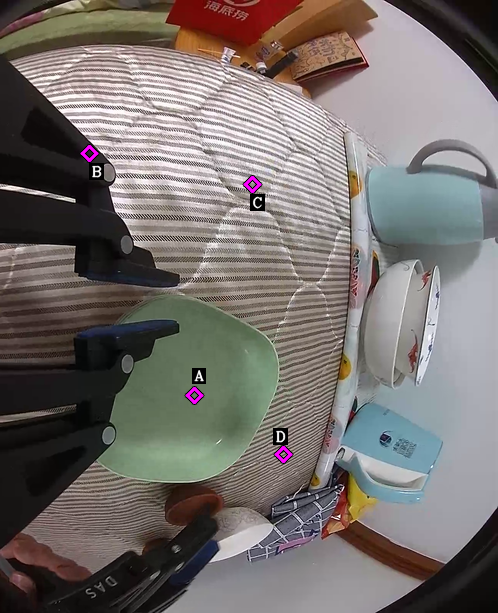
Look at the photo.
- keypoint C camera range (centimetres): 19.3
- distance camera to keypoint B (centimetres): 5.4
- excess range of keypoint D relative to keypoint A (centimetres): 9.9
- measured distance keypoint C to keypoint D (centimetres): 33.8
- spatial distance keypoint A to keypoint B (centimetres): 17.7
